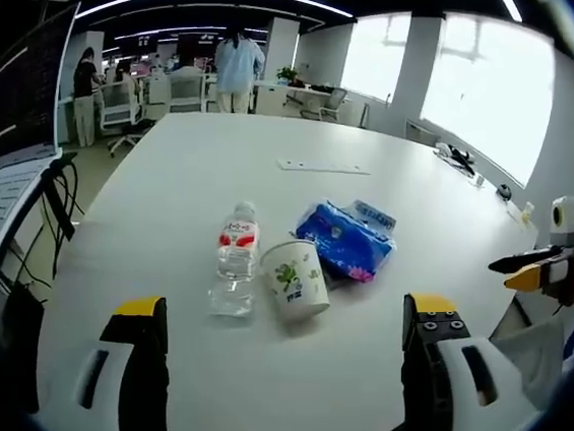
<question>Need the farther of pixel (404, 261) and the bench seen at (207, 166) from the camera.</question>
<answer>That's the bench seen at (207, 166).</answer>
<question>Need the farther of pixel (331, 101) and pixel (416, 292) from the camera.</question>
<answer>That's pixel (331, 101).</answer>
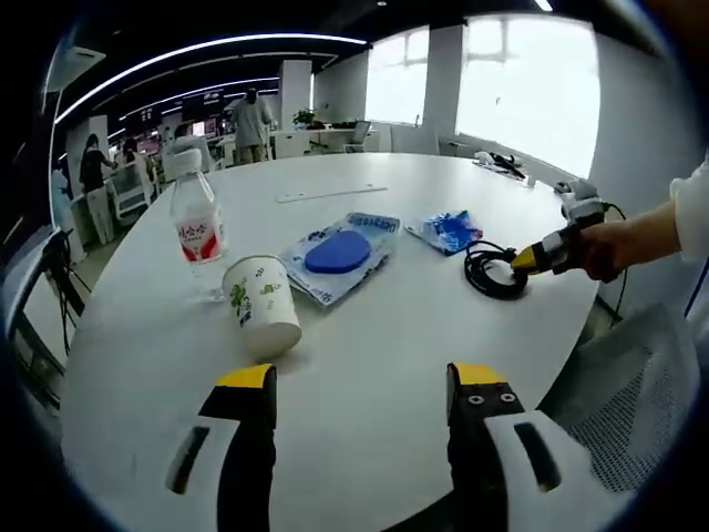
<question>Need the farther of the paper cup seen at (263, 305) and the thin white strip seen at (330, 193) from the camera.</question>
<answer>That's the thin white strip.</answer>
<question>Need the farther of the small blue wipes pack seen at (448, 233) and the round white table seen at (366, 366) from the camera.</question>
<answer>That's the small blue wipes pack.</answer>
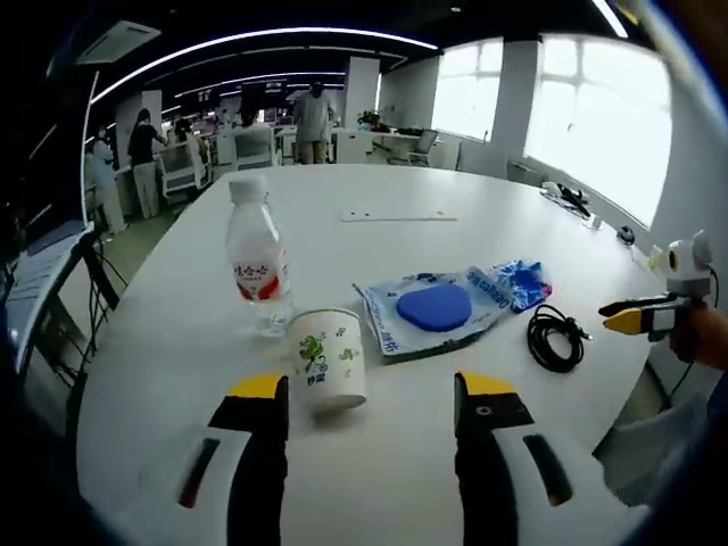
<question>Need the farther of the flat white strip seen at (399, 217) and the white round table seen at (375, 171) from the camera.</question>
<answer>That's the white round table.</answer>
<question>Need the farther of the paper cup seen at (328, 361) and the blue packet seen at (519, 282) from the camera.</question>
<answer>That's the blue packet.</answer>
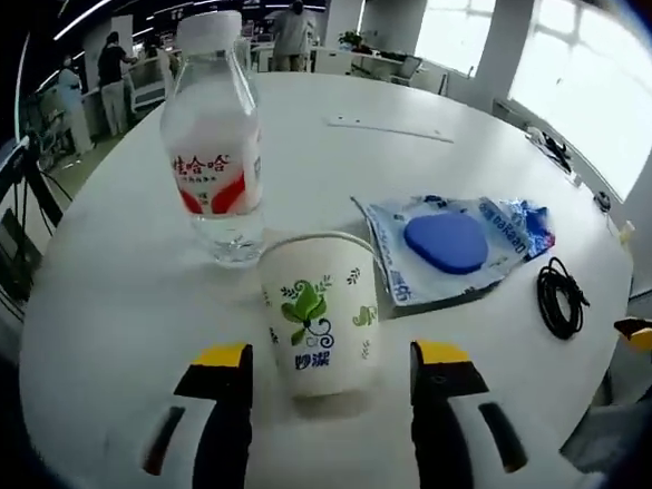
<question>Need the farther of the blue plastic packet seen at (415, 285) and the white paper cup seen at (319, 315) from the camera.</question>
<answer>That's the blue plastic packet.</answer>
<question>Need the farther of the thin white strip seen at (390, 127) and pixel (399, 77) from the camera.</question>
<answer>That's pixel (399, 77).</answer>
